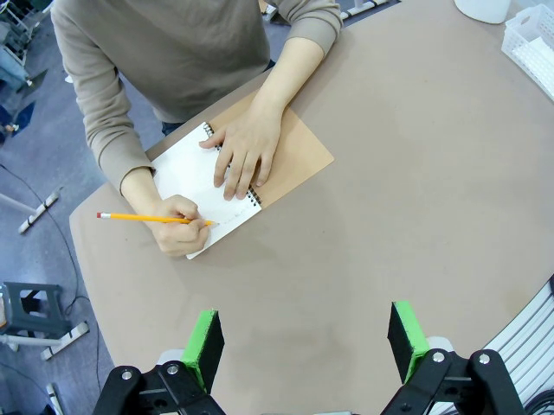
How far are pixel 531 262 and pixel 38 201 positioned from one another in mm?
2598

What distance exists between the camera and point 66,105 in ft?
6.901

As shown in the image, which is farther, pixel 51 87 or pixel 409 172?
pixel 51 87

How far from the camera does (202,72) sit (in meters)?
0.586

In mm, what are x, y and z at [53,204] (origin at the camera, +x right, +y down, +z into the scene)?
(-1536, -52, 1770)

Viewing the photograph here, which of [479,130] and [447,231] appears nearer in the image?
[447,231]

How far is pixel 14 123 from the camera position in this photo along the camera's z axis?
2319 mm

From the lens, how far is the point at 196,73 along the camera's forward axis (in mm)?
579

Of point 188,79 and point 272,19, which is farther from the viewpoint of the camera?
point 272,19

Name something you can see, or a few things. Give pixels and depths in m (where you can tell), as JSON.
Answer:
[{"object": "spiral notebook", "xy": [184, 171], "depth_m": 0.524}, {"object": "yellow pencil", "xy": [148, 219]}]

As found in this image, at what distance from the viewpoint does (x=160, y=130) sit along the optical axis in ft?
5.644

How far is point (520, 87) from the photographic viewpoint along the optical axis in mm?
433

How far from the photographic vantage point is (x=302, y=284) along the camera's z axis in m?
0.427

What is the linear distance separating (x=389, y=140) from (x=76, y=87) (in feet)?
1.835

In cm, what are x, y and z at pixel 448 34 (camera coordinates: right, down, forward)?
(35.4, -36.6, 50.1)

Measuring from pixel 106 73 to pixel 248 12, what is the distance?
0.294 metres

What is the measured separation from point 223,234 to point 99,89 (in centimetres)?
35.4

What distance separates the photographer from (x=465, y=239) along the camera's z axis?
1.284ft
